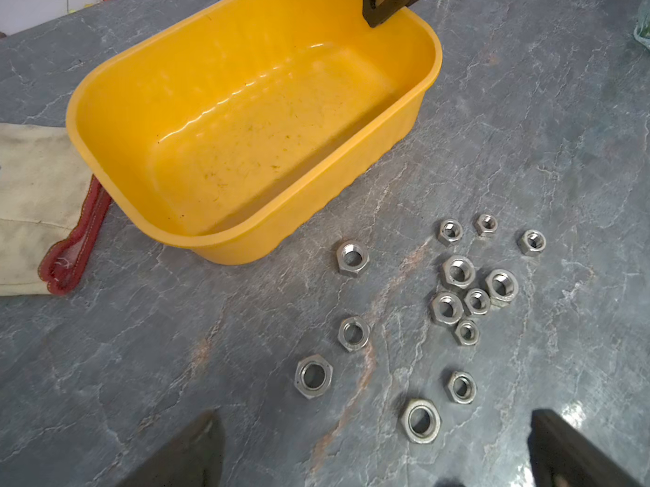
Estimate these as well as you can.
Input: For the yellow storage box @ (249, 117), give the up-or-down offset from the gripper's boresight in the wrist image. Use centimetres.
Output: 5.8cm up
Input: Lateral offset, tool tip to the yellow storage box @ (249, 117)? Use centimetres.
Output: 11.1cm left
Input: How far in front of the tool tip does the yellow storage box @ (249, 117) sit along the tool axis, ignoring sideways offset? Use centimetres.
Output: 24.4cm
